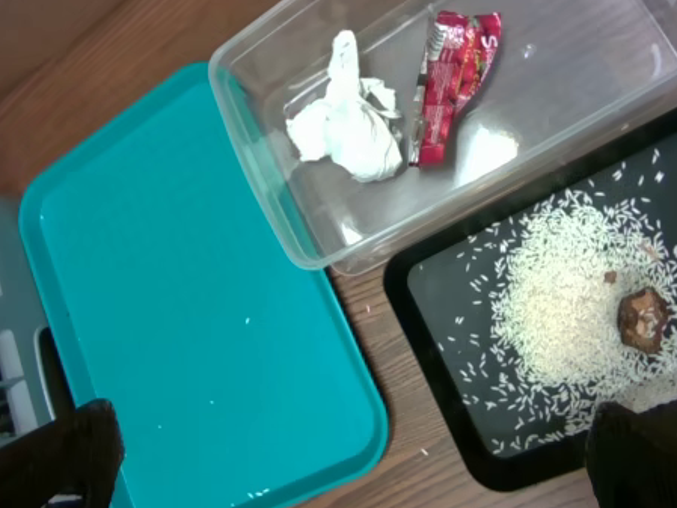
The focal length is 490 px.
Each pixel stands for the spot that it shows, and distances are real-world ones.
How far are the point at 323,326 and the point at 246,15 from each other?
310mm

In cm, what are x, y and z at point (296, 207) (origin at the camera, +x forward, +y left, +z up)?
(43.1, 3.6, 4.1)

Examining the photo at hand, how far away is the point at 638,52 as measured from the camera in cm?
34.9

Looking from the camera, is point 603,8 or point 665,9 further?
point 603,8

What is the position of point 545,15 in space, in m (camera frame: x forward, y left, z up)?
(0.374, -0.162, 0.186)

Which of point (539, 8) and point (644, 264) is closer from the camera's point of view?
point (644, 264)

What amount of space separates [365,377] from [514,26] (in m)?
0.309

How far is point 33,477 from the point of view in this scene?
0.072 m

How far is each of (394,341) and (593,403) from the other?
0.155m

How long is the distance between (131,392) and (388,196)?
325mm

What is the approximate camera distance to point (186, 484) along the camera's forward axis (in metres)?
0.471

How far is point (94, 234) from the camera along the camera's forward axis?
0.528 metres

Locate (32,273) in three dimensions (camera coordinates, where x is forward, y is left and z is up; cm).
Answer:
(53.6, 33.1, -2.1)

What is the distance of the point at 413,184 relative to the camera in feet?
1.330

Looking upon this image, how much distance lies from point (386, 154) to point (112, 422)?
322mm

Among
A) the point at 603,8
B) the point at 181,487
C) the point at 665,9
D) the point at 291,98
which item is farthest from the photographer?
the point at 181,487

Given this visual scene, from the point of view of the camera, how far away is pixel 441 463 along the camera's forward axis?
392 millimetres

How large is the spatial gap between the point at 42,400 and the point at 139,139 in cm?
27.7

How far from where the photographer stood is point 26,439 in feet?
0.248

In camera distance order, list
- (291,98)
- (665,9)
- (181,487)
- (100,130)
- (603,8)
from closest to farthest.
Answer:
(665,9)
(603,8)
(291,98)
(181,487)
(100,130)

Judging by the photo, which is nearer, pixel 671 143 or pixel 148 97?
pixel 671 143

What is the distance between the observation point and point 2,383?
0.460 m

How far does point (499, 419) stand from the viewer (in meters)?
0.375
